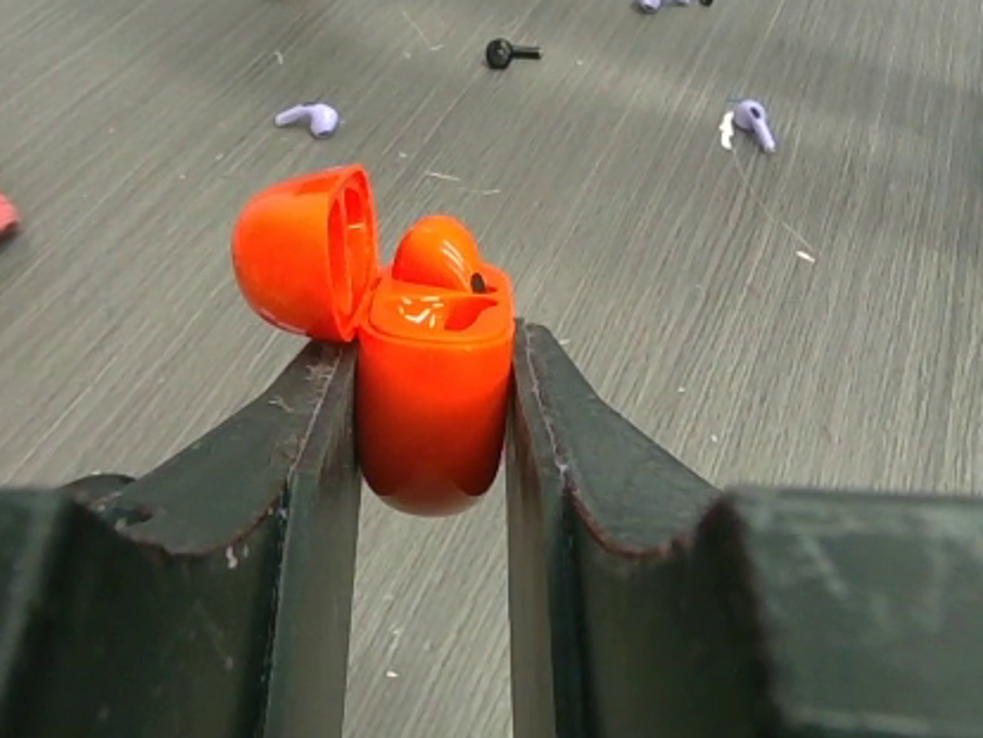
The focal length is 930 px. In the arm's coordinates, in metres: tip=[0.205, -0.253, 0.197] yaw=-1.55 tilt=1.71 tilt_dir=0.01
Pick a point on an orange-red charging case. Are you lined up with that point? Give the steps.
Orange-red charging case: pixel (426, 319)
Spot straight below the gripper: (425, 339)
Error right in the picture: about 0.002 m
Error up in the picture: about -0.013 m (measured in the arm's xy plane; from this camera angle, the point appears above the landing spot)
Picture right, in the arm's axes = (cos(yaw), sin(yaw)) = (cos(-1.55), sin(-1.55)) = (0.021, -1.000)
Picture up, in the arm's axes = (-sin(yaw), cos(yaw)) = (1.000, 0.021)
Move = error right * picture right + error up * picture up = 0.002 * (0.021, -1.000) + (-0.013) * (1.000, 0.021) = (-0.013, -0.002) m
Target = tip + move = (0.205, -0.253) + (-0.013, -0.002) = (0.192, -0.255) m
Distance to move = sqrt((-0.013)^2 + (-0.002)^2) = 0.013 m
Lined up (within 0.02 m)? 0.013 < 0.02, so yes
